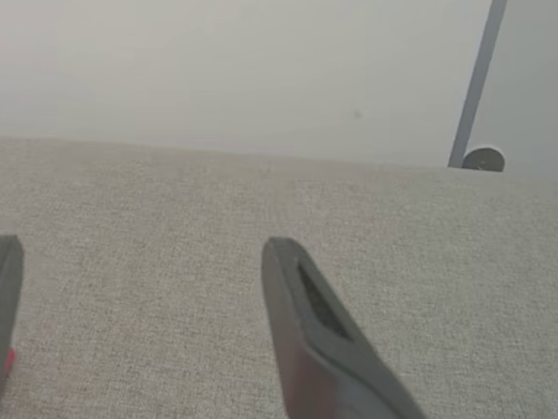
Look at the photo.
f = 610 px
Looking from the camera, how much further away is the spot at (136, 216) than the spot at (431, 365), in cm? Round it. 6 centimetres.
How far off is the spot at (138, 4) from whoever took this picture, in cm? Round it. 59 centimetres.
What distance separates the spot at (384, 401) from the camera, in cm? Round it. 8 centimetres.
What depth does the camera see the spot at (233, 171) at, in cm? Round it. 44 centimetres.
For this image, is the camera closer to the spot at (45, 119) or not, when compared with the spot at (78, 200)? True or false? False.
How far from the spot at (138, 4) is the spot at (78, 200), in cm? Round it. 29 centimetres.
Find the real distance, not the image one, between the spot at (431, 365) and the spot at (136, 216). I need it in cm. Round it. 18 centimetres.
